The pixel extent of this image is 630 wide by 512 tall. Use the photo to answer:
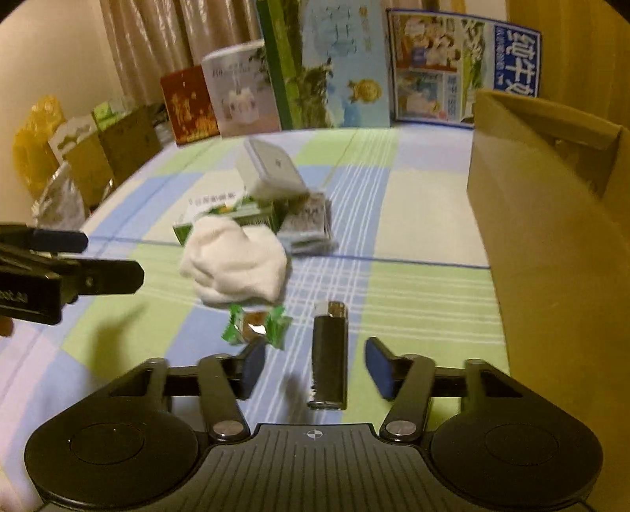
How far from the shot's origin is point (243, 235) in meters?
0.26

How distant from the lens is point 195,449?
4.8cm

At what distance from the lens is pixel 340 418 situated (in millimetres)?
162

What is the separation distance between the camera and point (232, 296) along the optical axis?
229mm

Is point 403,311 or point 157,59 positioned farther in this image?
point 157,59

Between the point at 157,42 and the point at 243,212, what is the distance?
5.453 feet

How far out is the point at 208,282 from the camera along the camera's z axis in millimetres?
230

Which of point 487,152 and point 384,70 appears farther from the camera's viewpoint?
point 384,70

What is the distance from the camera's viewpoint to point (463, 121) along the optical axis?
43.4 cm

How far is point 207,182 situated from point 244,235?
0.20 metres

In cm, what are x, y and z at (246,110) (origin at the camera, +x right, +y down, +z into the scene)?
(-12.4, -30.4, 48.5)

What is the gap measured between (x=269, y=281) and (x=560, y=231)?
200 millimetres

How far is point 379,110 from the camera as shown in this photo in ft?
1.45

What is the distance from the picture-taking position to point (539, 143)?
11.4 centimetres

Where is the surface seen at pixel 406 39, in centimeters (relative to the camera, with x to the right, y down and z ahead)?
(15.6, -39.0, 36.0)

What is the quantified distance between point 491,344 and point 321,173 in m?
0.29

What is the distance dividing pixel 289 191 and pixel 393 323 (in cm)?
15.0

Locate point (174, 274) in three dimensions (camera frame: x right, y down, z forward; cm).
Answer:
(-14.1, 0.2, 27.7)

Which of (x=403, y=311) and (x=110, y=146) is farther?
(x=110, y=146)

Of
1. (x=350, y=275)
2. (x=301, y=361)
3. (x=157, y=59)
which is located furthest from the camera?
(x=157, y=59)

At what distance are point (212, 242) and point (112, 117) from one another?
1.33 m

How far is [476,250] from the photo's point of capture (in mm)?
242

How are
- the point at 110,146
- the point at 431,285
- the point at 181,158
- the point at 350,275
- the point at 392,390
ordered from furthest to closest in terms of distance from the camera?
the point at 110,146, the point at 181,158, the point at 350,275, the point at 431,285, the point at 392,390
